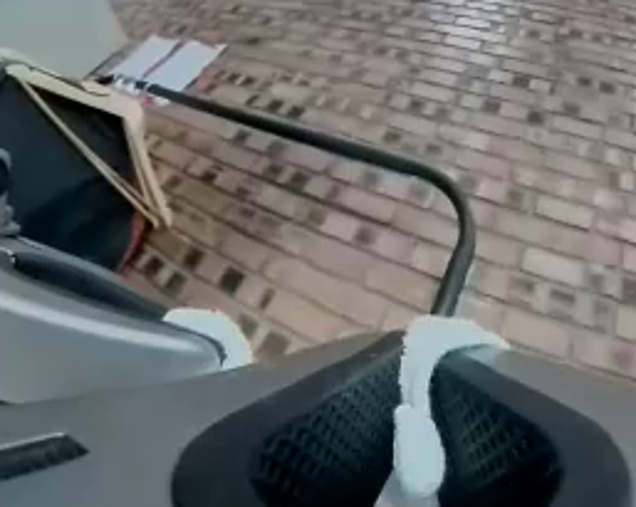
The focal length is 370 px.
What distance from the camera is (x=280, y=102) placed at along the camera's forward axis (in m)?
0.956

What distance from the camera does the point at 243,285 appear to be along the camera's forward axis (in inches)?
29.31

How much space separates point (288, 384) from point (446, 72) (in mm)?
969

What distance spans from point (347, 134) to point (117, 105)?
51.2cm

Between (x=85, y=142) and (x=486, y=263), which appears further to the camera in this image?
(x=85, y=142)

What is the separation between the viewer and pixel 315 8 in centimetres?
116.1

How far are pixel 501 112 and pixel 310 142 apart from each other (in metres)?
0.488

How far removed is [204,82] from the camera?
109.2 cm

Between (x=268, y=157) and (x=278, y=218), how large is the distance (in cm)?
17.8

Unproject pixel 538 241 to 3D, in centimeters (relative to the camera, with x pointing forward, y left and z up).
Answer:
(60.8, -39.4, 0.5)

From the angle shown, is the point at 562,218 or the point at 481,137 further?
the point at 481,137

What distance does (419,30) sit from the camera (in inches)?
37.90

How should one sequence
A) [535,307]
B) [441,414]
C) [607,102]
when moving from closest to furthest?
[441,414]
[535,307]
[607,102]

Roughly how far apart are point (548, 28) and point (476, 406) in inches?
47.44

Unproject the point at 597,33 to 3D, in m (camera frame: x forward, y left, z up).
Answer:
(0.772, -0.829, 0.633)

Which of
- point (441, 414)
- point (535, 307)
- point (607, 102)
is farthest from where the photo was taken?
point (607, 102)

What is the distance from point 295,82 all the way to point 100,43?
0.939 m

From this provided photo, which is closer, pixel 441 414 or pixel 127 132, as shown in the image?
pixel 441 414

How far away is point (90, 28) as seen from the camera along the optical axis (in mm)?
1234

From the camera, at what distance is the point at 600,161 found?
0.623 meters

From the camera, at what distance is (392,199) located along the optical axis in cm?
73.4

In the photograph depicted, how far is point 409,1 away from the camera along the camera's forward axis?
1053mm

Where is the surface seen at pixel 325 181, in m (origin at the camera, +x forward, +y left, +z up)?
(0.799, -0.013, 0.151)
